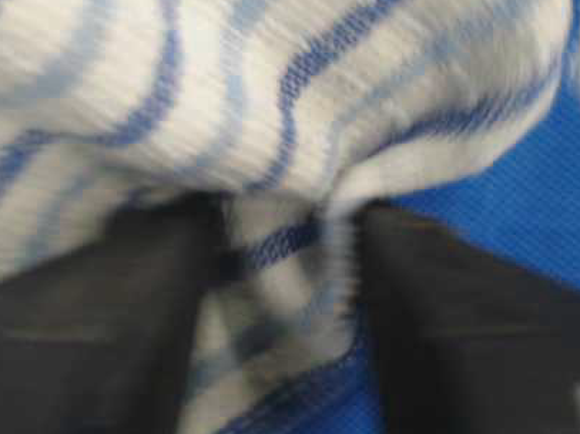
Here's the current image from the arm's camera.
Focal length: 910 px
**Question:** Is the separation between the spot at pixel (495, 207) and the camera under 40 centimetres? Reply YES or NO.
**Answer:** YES

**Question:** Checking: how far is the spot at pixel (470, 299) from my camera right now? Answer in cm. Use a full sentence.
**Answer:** Relative to the camera, the spot at pixel (470, 299) sits at a depth of 10.5 centimetres.

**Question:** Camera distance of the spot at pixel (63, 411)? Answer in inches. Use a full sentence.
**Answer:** In camera coordinates, the spot at pixel (63, 411) has a depth of 3.5 inches.

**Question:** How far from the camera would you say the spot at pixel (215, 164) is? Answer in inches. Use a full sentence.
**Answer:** From where the picture was taken, the spot at pixel (215, 164) is about 7.2 inches away.

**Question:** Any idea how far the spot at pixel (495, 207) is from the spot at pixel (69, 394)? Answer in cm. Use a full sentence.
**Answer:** Going straight from the spot at pixel (495, 207) to the spot at pixel (69, 394) covers 9.8 centimetres.

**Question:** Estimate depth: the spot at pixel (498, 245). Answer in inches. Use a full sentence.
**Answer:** From the viewpoint of this photo, the spot at pixel (498, 245) is 6.5 inches away.

